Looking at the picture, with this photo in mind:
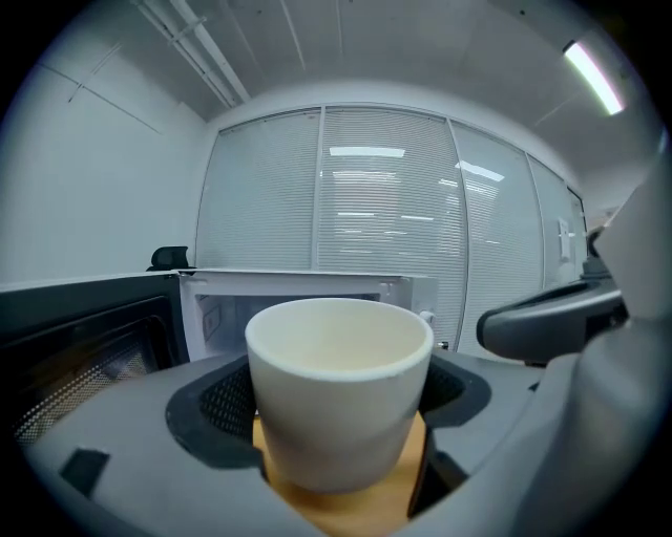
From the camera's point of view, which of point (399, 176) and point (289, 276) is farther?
point (399, 176)

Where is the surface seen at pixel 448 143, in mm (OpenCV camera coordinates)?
(984, -1108, 994)

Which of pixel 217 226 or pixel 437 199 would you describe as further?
pixel 217 226

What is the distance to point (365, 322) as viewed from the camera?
11.1 cm

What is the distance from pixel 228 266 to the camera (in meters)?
1.163

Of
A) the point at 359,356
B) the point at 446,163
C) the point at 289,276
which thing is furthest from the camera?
the point at 446,163

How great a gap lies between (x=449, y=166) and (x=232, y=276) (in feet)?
5.223

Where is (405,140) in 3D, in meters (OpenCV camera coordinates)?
(0.567, -1.061, 1.025)

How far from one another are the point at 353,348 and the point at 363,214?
41.84 inches

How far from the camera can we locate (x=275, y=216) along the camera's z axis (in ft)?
3.675

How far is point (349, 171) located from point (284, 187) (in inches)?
20.02

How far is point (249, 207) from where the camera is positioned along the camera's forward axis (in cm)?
113.9

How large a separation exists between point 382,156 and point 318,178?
525mm

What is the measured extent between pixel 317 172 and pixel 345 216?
0.416 m

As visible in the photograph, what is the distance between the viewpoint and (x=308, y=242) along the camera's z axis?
110.0 cm

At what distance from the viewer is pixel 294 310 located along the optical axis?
0.107 meters

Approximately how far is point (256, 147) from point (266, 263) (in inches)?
42.39

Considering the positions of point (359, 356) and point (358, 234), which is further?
point (358, 234)

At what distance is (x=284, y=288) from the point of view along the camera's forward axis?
0.213 m

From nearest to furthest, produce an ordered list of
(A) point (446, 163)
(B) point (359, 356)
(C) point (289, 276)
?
(B) point (359, 356), (C) point (289, 276), (A) point (446, 163)

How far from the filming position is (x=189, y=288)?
163 mm

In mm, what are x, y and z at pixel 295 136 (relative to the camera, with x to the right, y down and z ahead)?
(-349, -1132, 1099)

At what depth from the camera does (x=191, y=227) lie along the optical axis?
115.8 centimetres
